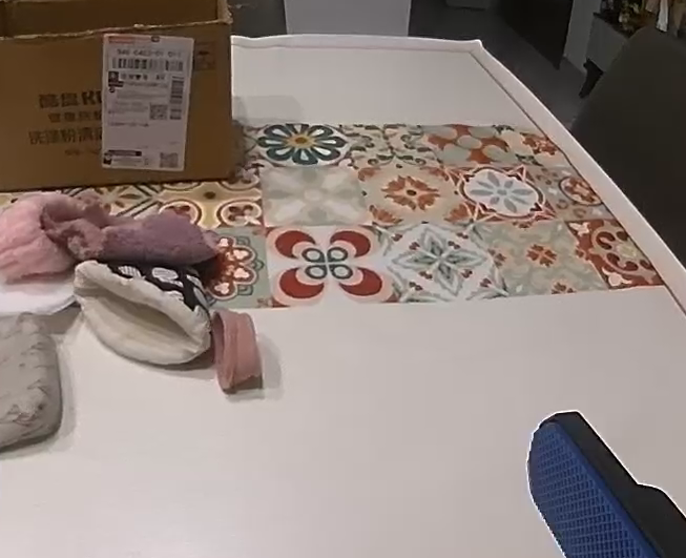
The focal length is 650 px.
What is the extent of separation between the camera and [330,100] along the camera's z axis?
732 mm

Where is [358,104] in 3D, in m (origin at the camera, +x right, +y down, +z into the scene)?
(0.020, -0.200, 0.731)

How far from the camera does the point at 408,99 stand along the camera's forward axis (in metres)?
0.75

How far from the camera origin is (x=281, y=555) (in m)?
0.31

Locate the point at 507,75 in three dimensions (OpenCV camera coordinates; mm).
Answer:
(233, -276, 846)

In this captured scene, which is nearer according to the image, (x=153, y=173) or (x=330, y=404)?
(x=330, y=404)

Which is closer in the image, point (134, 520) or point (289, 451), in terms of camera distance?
point (134, 520)

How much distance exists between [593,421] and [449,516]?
0.406 feet

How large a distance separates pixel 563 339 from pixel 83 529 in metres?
0.34

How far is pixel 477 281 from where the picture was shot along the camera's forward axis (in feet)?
1.62

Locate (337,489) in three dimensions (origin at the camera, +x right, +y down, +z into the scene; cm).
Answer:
(-0.1, 11.6, 34.5)

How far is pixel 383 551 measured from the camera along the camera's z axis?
31.6 centimetres

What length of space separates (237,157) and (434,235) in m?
0.21

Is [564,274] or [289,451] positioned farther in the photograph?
[564,274]

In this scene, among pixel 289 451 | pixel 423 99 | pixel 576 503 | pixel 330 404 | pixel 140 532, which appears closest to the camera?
pixel 576 503

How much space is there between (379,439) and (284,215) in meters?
0.23

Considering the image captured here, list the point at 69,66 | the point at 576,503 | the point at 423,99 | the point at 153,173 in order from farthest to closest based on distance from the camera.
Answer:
the point at 423,99, the point at 153,173, the point at 69,66, the point at 576,503

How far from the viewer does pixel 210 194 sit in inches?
21.94

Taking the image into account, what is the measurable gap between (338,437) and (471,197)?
0.988ft

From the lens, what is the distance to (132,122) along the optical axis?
516 millimetres

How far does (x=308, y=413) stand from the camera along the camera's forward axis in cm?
38.4

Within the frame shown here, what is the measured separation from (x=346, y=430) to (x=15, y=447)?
196 mm

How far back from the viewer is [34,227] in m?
0.40
